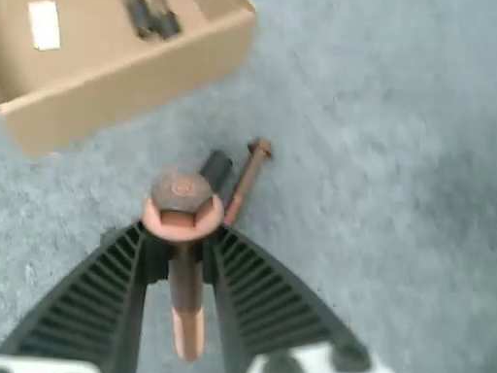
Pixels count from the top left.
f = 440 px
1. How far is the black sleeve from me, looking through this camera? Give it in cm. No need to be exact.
That's 31 centimetres.
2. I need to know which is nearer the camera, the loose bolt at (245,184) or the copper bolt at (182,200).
Should be the copper bolt.
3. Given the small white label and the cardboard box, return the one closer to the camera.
The cardboard box is in front.
